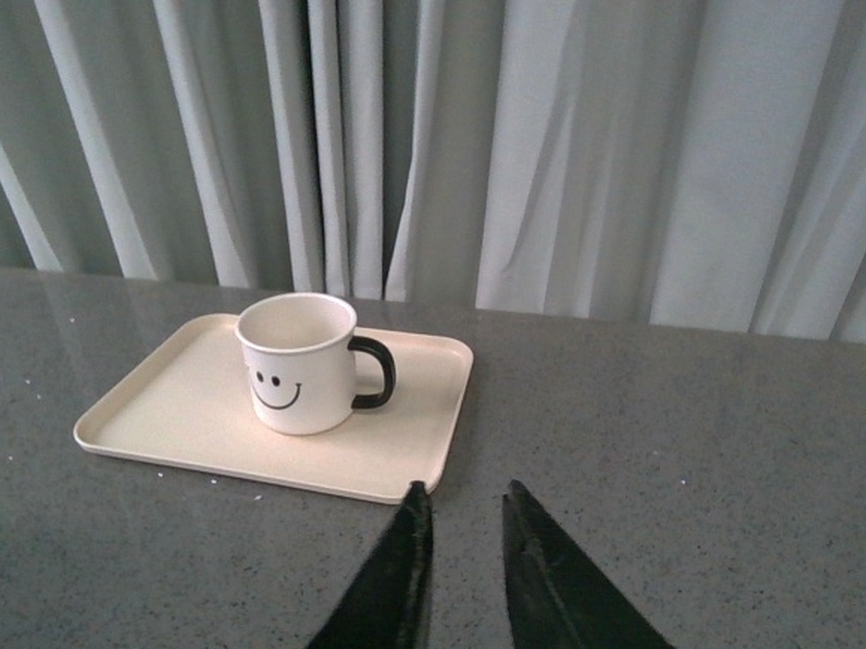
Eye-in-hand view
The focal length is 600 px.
Q: How far should the hand move laterally to line up with the mug in cm? Digits only. Use signs: + is right.
A: -9.6
Q: How far ahead, along the approach direction, is the mug from the gripper fingers in cm? Digits only.
A: 30.4
